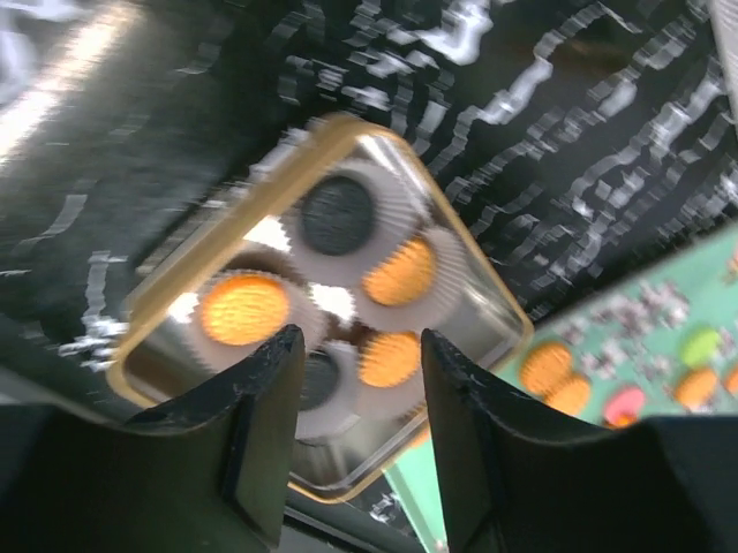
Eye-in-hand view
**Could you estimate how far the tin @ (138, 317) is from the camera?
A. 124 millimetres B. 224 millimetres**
B

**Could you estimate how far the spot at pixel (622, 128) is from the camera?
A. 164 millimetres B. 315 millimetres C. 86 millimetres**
B

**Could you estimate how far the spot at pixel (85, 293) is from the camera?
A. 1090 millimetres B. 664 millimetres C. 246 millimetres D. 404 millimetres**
C

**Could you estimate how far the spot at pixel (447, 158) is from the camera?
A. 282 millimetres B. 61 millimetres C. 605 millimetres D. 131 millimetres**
A

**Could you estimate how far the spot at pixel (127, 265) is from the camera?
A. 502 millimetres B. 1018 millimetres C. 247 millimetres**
C

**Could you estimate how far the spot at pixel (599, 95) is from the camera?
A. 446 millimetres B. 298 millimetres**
B

